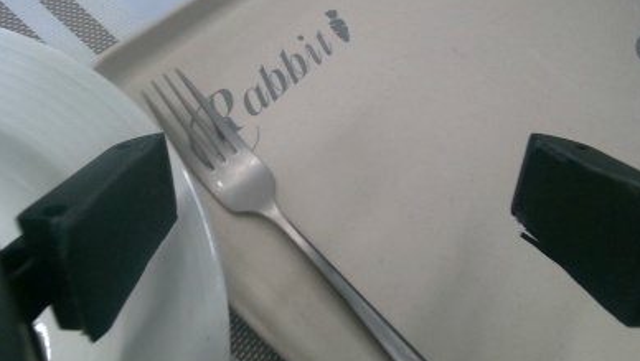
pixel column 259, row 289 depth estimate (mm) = 133
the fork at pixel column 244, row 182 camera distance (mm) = 145
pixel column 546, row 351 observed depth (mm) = 142
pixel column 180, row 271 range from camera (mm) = 103
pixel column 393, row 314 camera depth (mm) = 138
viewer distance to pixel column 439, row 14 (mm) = 191
